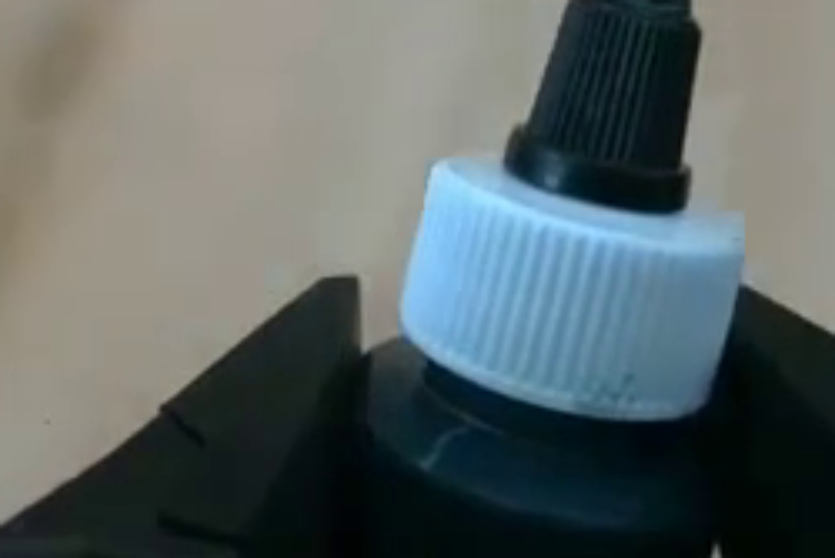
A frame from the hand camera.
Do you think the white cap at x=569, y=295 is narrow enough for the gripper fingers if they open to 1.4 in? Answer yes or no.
yes
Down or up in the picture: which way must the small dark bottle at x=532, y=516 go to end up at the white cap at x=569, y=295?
up
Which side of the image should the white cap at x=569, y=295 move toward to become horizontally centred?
left
